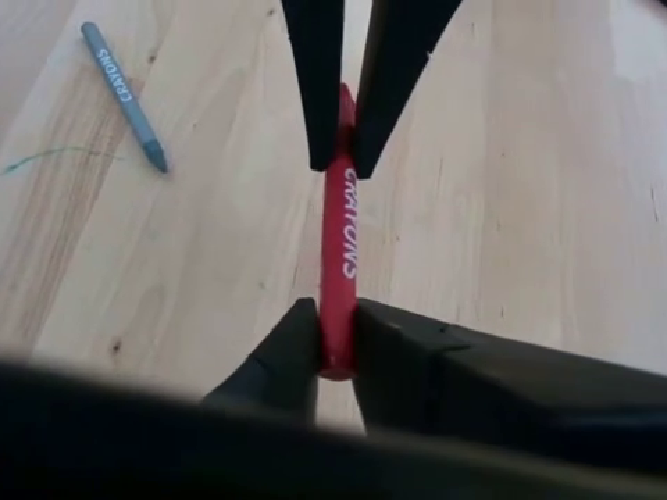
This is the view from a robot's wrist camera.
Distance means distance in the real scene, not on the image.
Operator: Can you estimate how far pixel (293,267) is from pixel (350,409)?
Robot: 6.6 centimeters
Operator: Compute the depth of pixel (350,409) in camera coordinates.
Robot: 19.5 centimeters
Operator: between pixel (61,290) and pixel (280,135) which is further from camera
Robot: Pixel (280,135)
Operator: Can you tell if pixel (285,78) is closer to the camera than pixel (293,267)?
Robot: No
